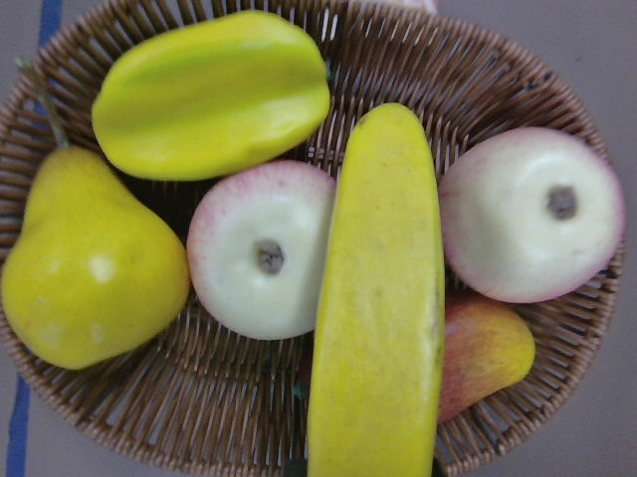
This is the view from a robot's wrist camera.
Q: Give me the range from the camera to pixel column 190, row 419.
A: That's 232mm.
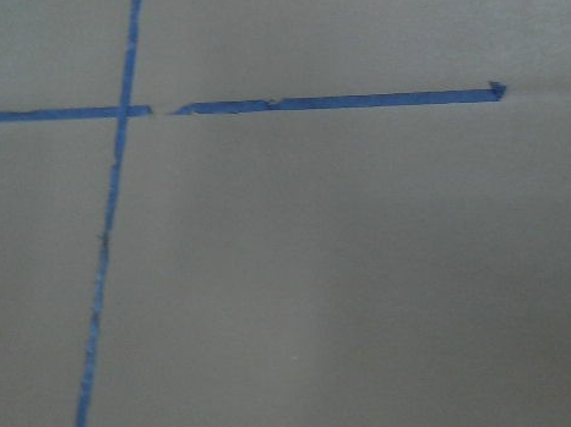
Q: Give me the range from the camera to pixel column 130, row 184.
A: That's 474mm.
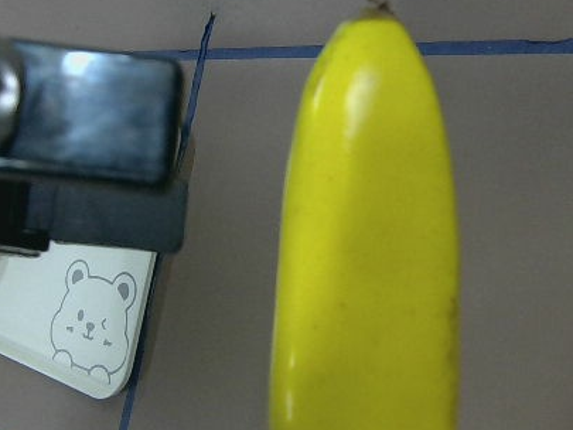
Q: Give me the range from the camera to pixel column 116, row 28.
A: That's 665mm.
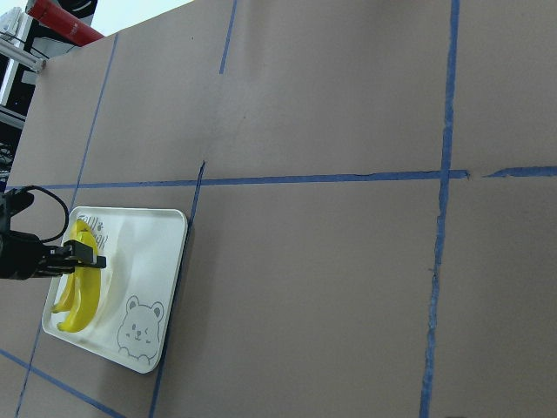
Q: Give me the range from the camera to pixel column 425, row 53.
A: That's 506mm.
